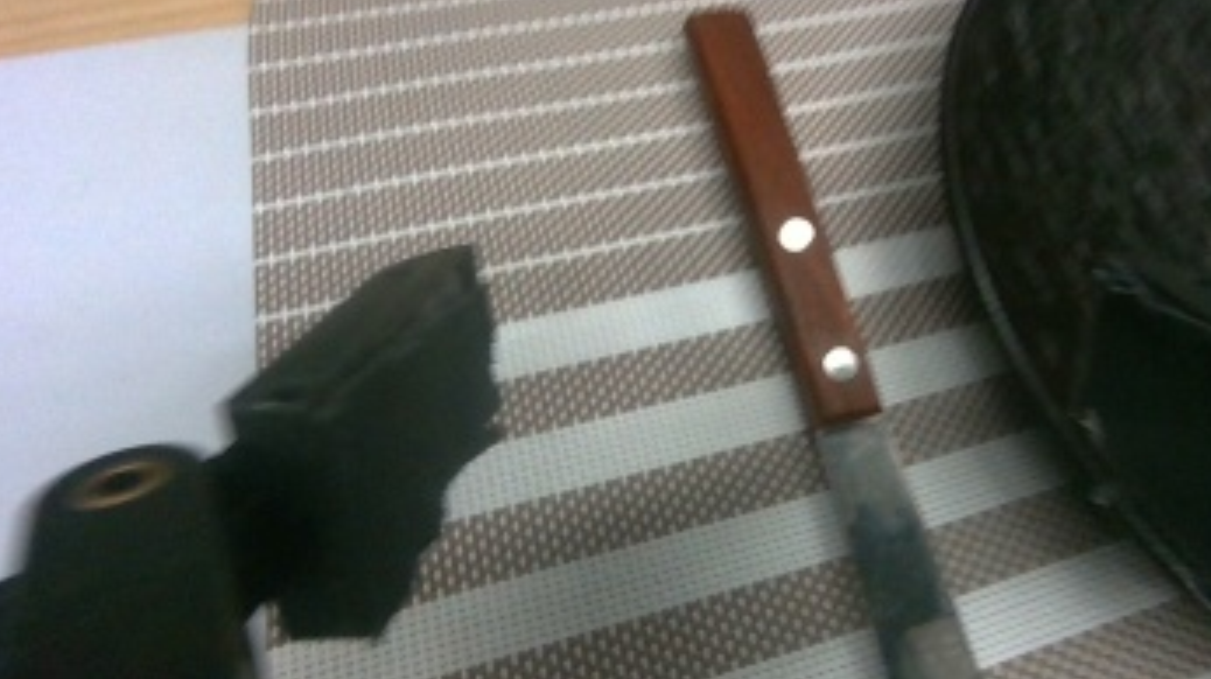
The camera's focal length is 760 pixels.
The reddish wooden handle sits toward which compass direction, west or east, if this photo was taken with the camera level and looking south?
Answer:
West
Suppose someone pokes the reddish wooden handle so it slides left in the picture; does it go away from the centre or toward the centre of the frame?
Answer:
Toward the centre
